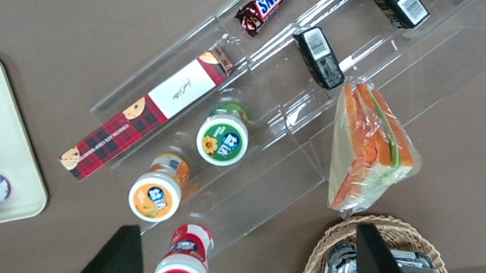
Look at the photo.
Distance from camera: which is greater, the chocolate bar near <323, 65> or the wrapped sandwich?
The chocolate bar.
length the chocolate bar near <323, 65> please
0.071 m.
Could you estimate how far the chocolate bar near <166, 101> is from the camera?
0.447 m.
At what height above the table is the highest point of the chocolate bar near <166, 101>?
0.109 m.
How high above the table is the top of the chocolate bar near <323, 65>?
0.140 m.
